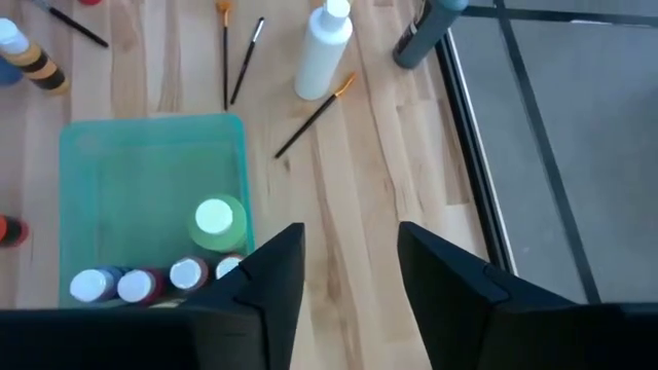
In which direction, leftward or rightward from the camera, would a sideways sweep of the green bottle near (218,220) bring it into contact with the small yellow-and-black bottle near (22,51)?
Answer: leftward
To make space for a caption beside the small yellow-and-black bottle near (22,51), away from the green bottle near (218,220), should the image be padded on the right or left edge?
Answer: left
